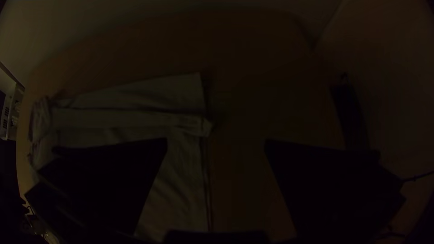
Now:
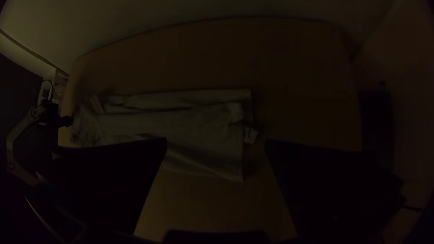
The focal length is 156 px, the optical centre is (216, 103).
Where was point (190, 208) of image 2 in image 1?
[145, 226]
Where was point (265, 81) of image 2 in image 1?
[217, 67]
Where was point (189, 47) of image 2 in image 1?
[138, 42]
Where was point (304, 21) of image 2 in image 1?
[257, 13]
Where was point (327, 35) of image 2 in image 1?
[282, 25]
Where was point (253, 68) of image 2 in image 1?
[204, 55]
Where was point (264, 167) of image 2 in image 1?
[228, 165]
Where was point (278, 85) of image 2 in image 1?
[232, 70]
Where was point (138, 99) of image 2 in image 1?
[83, 98]
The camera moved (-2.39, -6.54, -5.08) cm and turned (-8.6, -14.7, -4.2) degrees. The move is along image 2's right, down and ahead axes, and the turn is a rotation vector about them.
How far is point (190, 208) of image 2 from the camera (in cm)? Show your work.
Match in image 1: (145, 226)
Lens distortion: too large to triangulate
Depth ≈ 29.3 cm
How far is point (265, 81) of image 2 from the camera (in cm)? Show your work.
Match in image 1: (217, 67)
Lens distortion: small
Without the rotation = (217, 67) rotated by (8.6, 14.7, 4.2) degrees = (263, 41)
Disparity in y = 41 − 81 = -40 px
Pixels from centre = 41 − 103 = -62 px
Depth = (focal length × move down − pixels from centre × move ahead) / disparity = (156 × (-6.54) − (-62) × (-5.08)) / (-40) = (-1020.24 − 314.96) / (-40) = -1335.2 / (-40) = 33.4 cm
